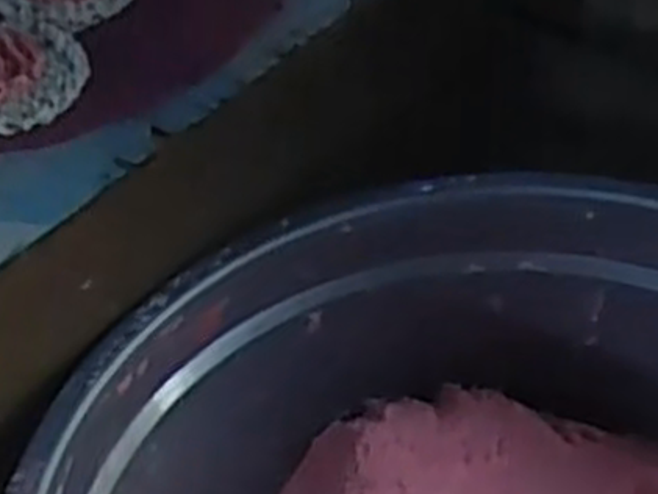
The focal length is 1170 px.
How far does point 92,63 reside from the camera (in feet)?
1.806

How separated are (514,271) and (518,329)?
37 mm

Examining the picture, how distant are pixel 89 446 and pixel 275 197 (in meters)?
0.150

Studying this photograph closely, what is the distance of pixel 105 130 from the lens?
0.521 meters

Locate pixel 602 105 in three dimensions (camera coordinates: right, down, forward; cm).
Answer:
(15.4, -7.9, 69.7)

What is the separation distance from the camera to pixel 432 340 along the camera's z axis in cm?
62.4

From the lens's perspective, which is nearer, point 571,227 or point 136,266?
point 136,266

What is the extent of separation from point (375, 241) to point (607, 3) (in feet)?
0.683

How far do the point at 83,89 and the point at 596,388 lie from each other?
0.305m

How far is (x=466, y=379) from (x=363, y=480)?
8.7cm

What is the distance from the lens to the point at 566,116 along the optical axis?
0.697 meters

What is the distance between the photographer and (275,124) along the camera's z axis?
545 mm

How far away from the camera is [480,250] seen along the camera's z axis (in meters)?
0.593

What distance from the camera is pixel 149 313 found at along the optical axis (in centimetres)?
52.2

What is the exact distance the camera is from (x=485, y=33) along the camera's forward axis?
0.667 m

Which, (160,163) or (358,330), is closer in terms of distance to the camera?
(160,163)

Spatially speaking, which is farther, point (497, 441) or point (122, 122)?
point (497, 441)

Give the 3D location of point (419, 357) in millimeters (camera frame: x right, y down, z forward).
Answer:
(48, 59, 629)

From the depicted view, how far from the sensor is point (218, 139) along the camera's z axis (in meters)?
0.523

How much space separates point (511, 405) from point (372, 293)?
94 mm

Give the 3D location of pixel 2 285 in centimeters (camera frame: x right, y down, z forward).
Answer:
(-12.9, 1.5, 45.4)
